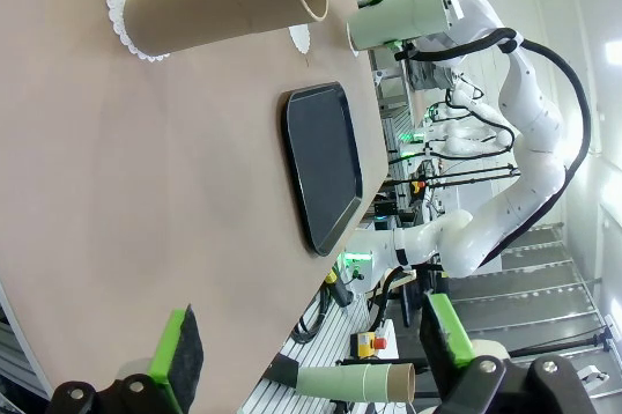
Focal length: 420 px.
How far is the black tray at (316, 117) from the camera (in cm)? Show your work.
Real size: about 26.1 cm
Edges: (309, 88), (338, 237)
Size in pixels = sqrt((338 - 309)^2 + (237 - 88)^2) = 152 px
Depth = focal length * real size / size in pixels = 420 * 26.1 / 152 = 72.1 cm
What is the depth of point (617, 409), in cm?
226.0
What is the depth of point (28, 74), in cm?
22.6
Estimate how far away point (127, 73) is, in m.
0.318
